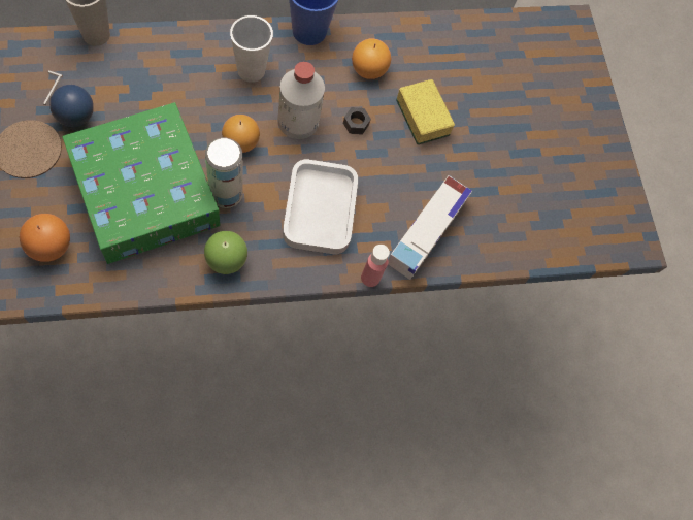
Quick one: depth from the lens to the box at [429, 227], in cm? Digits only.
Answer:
115.1
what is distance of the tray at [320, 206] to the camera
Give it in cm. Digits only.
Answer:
118.1
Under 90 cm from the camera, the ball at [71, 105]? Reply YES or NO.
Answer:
NO.
